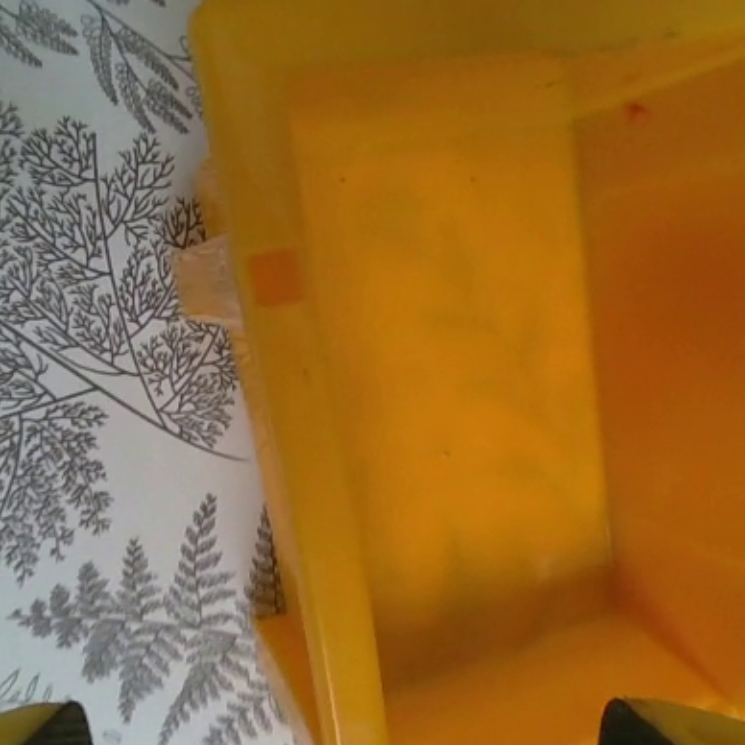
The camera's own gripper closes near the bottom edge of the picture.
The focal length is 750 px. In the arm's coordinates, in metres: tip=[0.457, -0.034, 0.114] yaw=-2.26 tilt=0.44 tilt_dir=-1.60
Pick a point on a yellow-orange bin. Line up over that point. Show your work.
Yellow-orange bin: at (308, 482)
Where the gripper would land: (293, 661)
Gap right in the image ~ 0.002 m
Gap up in the image ~ 0.028 m
Image right, in the arm's axes = (cos(yaw), sin(yaw)) = (cos(-2.26), sin(-2.26)) = (-0.636, -0.772)
Image up, in the arm's axes = (-sin(yaw), cos(yaw)) = (0.772, -0.636)
Move = gap right * image right + gap up * image up = 0.002 * (-0.636, -0.772) + 0.028 * (0.772, -0.636) = (0.020, -0.019) m
Goal = tip + move = (0.457, -0.034) + (0.020, -0.019) = (0.477, -0.053) m
Length of the move = sqrt(0.020**2 + (-0.019)**2) = 0.028 m
Lined up already (within 0.02 m)? 0.028 >= 0.02, so no
